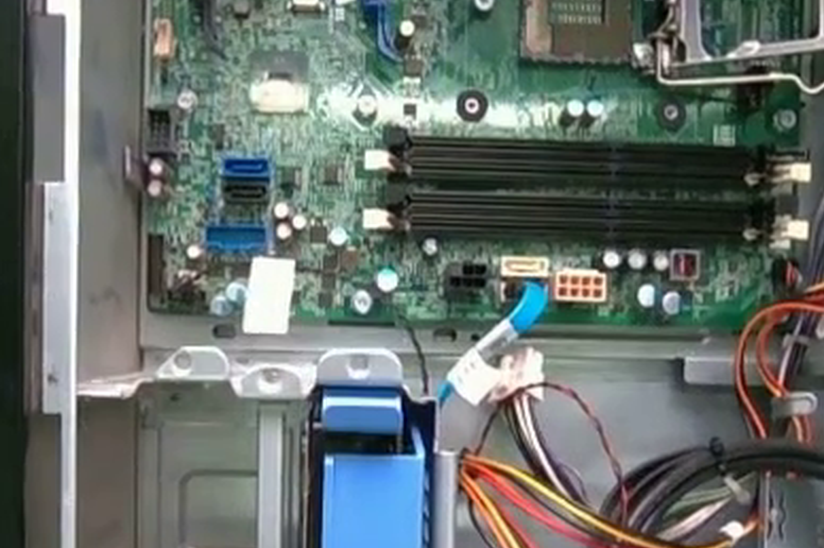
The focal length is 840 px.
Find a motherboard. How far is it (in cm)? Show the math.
Position in the image: (406, 98)
Opposite edges: (148, 82), (798, 93)
Size in pixels = √((798 − 148)² + (93 − 82)²) = 650 px
Real size ≈ 24.2 cm
Depth = focal length × real size ÷ size in pixels = 840 × 24.2 ÷ 650 = 31.3 cm
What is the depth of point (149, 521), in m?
0.327
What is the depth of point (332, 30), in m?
0.308
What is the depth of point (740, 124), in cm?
31.3
